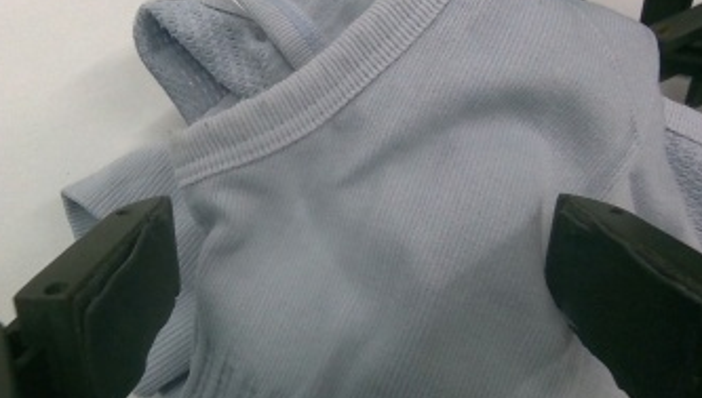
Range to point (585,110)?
about 10.3 centimeters

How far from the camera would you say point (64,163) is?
about 16.8 centimeters

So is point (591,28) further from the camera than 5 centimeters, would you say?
yes

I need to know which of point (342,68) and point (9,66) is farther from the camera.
point (9,66)

